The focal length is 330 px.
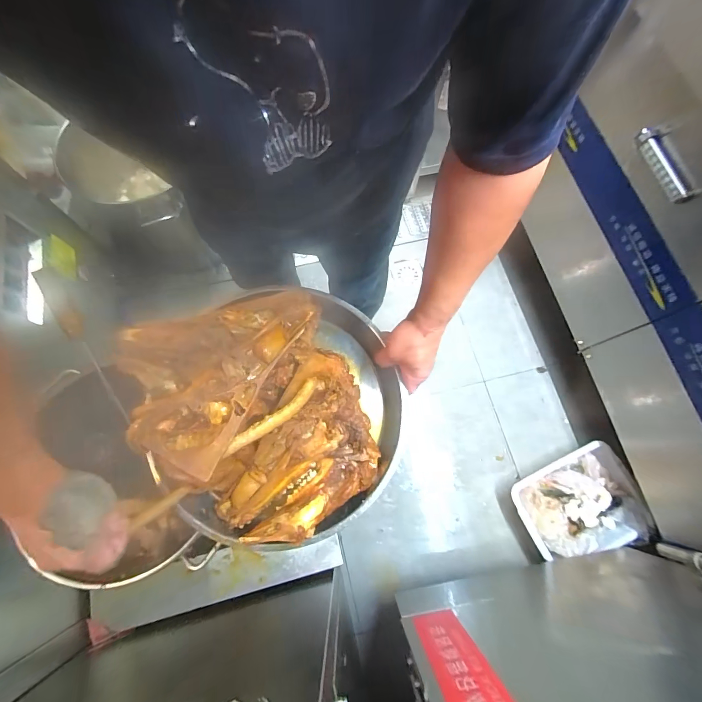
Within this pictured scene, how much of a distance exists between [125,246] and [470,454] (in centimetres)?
130.4

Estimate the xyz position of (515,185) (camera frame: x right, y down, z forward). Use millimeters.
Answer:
(149, -149, 300)

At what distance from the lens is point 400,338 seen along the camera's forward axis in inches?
16.80

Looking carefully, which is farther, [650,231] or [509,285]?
[509,285]

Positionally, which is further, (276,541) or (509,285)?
(509,285)

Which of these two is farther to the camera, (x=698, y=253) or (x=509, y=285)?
(x=509, y=285)

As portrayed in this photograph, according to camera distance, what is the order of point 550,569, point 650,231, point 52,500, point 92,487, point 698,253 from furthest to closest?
point 550,569
point 650,231
point 698,253
point 92,487
point 52,500

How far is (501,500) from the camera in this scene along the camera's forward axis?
1.001 metres

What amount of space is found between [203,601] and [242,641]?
0.154 m

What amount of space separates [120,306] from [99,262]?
0.143 meters

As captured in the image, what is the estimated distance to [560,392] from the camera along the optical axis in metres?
1.124

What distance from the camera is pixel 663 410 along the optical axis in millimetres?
756

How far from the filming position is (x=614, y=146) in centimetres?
78.6

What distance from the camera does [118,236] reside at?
1.071 metres

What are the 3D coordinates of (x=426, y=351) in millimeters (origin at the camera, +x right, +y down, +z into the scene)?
(98, 0, 429)

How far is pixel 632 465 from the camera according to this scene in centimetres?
85.8

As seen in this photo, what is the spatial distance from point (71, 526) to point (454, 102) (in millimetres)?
488

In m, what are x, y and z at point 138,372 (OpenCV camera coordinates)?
(-0.269, 0.027, 0.421)

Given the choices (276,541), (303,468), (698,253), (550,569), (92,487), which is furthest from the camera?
(550,569)

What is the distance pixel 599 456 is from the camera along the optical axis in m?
0.990

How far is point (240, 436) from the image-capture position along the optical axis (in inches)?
15.74

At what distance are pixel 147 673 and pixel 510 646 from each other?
0.804 m

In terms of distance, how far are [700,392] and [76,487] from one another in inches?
40.49
